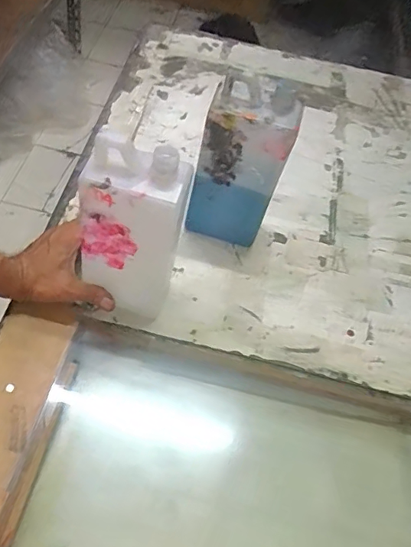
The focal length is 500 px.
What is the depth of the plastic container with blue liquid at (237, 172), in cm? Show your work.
Opposite edges: (269, 77), (220, 240)
Actual span ≈ 19.9 cm
Span in pixels = √((269 − 220)² + (240 − 77)²) = 170 px
Distance from the camera = focal length × actual span / span in pixels = 500 × 19.9 / 170 = 58.5 cm
